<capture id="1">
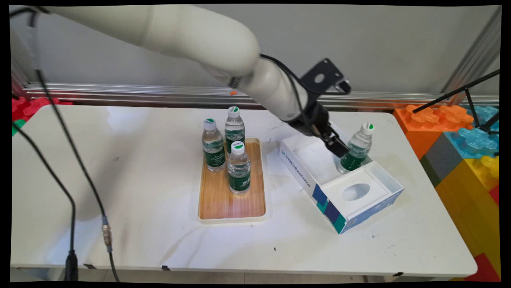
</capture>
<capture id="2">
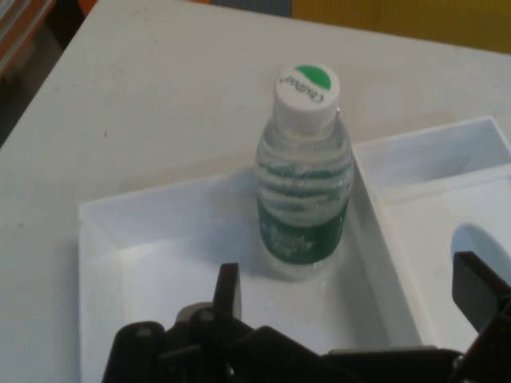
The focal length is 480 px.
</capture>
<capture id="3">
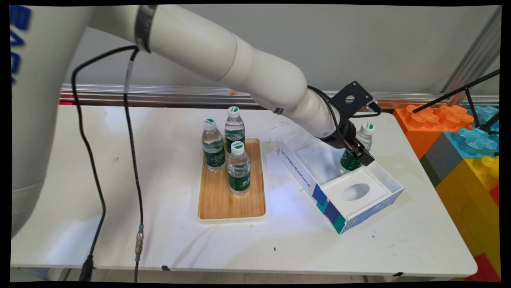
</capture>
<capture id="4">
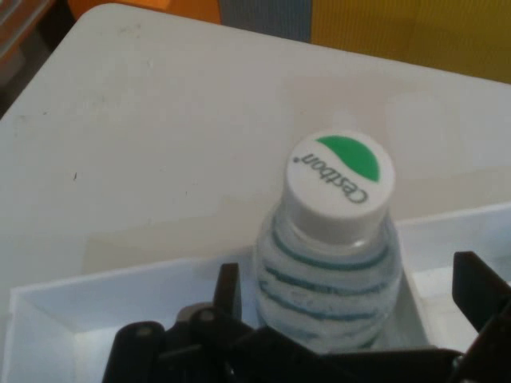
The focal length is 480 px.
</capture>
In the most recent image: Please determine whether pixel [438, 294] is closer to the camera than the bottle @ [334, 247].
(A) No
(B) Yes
A
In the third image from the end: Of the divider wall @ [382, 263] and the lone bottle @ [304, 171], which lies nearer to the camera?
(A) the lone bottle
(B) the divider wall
A
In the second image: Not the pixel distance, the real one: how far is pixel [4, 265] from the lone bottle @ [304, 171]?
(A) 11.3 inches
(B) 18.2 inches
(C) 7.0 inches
A
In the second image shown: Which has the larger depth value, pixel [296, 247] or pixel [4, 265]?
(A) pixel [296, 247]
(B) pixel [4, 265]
B
